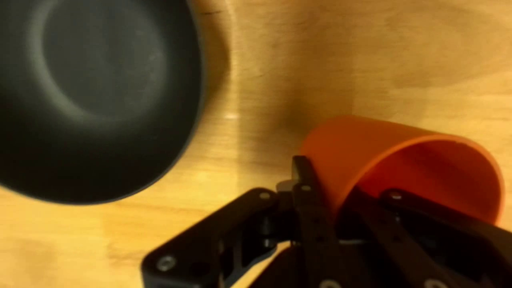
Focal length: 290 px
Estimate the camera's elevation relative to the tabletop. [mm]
The camera is at 221 millimeters.
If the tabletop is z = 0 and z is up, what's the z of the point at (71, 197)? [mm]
Its height is 65 millimeters.
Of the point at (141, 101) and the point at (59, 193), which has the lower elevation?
The point at (141, 101) is lower.
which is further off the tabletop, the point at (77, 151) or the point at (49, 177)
The point at (49, 177) is higher.
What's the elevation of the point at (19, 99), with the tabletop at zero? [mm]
Its height is 21 millimeters.
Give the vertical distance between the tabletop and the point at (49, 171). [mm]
It's 49 millimeters up.
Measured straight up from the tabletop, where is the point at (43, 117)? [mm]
Its height is 17 millimeters.
